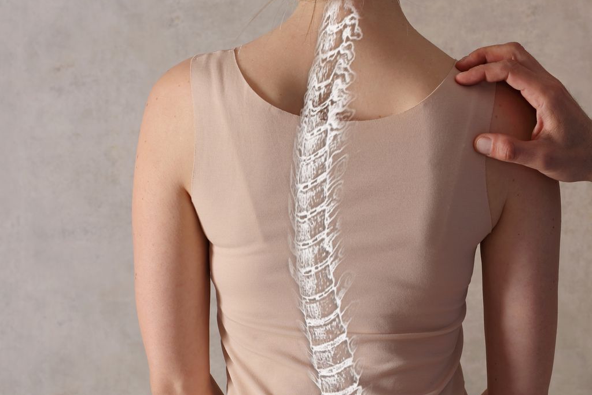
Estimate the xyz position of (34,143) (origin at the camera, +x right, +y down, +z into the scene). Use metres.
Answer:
(-0.80, -0.16, 2.65)

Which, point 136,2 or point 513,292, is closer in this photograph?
point 513,292

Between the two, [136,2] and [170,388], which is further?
[136,2]

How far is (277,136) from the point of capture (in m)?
0.94

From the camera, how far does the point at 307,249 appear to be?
94 cm

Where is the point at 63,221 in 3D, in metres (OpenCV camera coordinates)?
(-0.72, 0.08, 2.66)

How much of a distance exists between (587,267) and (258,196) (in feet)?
6.18

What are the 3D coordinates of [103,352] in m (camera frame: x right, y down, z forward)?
(-0.61, 0.50, 2.69)

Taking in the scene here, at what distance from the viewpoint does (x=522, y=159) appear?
0.94 meters

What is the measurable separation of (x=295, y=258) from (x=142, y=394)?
1904 millimetres

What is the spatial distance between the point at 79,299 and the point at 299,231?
6.16ft

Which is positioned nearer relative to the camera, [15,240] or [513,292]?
[513,292]

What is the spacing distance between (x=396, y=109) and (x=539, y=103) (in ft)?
0.63

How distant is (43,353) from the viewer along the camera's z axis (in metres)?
2.70

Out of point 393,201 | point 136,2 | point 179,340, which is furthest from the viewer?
point 136,2

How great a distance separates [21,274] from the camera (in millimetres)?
2689

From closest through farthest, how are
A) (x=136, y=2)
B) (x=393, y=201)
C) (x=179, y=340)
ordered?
(x=393, y=201) < (x=179, y=340) < (x=136, y=2)

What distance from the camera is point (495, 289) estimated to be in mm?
1054

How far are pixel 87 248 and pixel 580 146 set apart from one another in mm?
1937

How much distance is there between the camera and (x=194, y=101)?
97 cm

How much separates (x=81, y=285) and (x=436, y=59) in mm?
1939

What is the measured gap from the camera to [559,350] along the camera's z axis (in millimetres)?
2573

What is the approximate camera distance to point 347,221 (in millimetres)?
937
